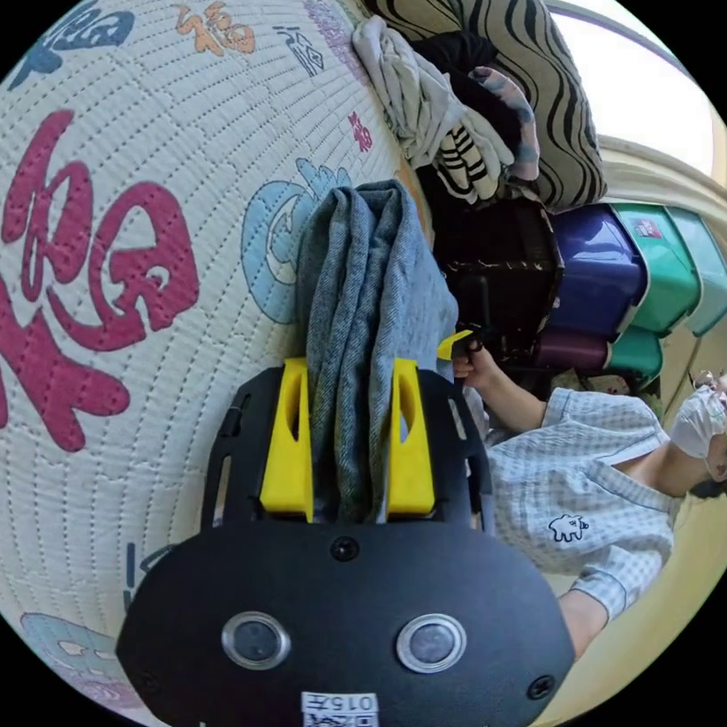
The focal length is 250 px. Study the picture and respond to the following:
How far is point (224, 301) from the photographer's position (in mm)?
122

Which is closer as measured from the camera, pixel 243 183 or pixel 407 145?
pixel 243 183

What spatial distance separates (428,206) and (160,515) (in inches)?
29.26

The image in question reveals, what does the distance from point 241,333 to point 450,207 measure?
0.632 metres

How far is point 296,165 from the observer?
15.1 centimetres

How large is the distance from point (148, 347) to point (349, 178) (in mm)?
247

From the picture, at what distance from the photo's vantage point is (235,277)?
0.126 m

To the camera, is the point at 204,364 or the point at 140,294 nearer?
the point at 140,294

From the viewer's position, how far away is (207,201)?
0.099m

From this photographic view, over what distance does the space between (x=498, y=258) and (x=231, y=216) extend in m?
0.871

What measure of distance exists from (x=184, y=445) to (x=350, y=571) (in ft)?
0.364

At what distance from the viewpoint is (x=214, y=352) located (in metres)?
0.120

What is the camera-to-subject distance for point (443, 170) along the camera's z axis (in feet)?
1.420

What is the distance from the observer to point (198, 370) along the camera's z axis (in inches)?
4.40

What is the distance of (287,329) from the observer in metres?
0.170

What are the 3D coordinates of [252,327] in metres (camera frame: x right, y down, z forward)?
(-0.068, -0.022, 0.141)

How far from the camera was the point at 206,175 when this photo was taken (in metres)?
0.093

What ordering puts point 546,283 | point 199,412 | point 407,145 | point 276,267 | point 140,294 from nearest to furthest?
point 140,294
point 199,412
point 276,267
point 407,145
point 546,283

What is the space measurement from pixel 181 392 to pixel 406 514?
116 millimetres

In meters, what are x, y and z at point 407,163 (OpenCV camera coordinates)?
(0.094, -0.401, 0.397)

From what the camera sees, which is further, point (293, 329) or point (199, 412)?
point (293, 329)

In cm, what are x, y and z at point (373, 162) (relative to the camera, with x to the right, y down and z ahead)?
(1.6, -26.8, 26.4)

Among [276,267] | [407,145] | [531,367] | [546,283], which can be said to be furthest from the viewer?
[531,367]
